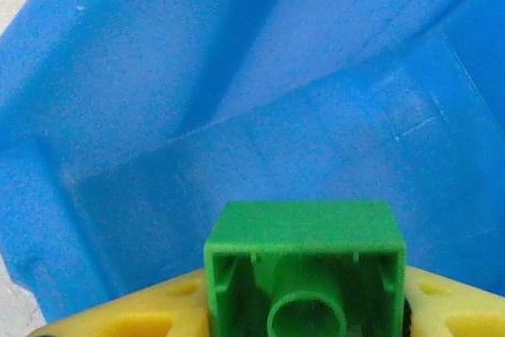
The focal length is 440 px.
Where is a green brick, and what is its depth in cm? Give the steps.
Pixel: (306, 273)
Opposite edges: (209, 295), (405, 295)
Size in the image = 405 − 209 = 196 px
Actual size ≈ 3.1 cm
Depth = focal length × actual size / size in the image = 440 × 3.1 / 196 = 7.0 cm
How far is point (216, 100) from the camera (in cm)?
15.5
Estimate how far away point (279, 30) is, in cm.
12.8
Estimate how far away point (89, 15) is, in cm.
7.7
